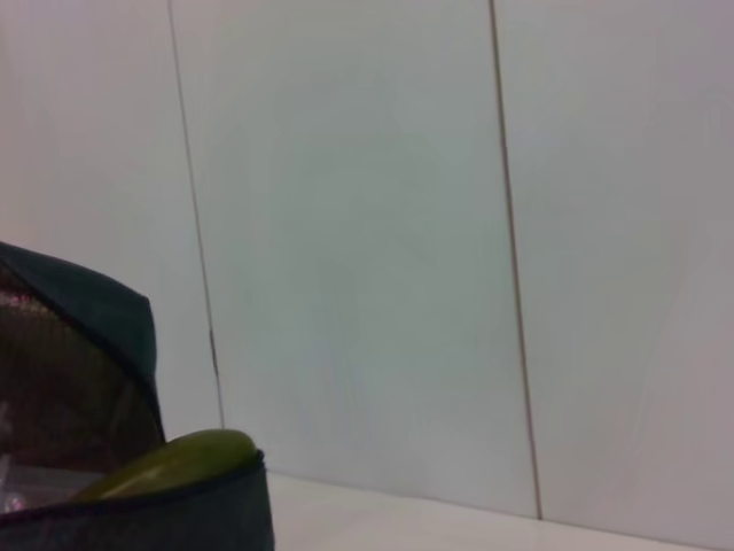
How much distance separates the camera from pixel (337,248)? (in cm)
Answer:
60.2 cm.
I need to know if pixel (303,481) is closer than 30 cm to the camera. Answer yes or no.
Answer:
No.
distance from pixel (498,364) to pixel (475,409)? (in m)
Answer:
0.044 m.
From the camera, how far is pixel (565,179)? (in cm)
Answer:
46.7 cm.
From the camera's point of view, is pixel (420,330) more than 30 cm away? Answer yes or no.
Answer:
Yes.
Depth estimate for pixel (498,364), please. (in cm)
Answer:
51.7 cm.
